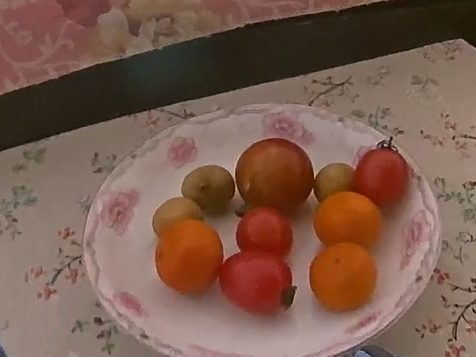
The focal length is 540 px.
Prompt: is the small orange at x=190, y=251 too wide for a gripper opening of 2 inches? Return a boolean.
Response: false

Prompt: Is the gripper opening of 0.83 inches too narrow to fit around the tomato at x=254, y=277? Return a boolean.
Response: true

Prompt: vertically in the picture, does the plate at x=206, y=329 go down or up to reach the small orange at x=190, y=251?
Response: up

